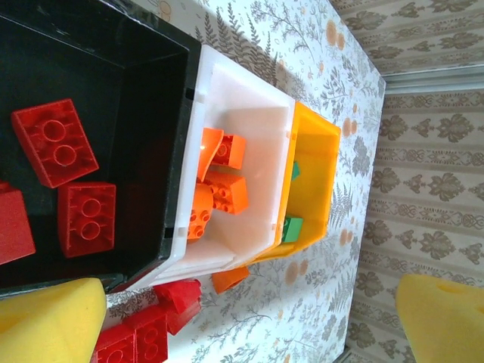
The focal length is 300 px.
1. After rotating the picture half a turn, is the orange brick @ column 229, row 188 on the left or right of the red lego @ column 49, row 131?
left
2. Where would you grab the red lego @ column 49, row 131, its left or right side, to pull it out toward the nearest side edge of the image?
left
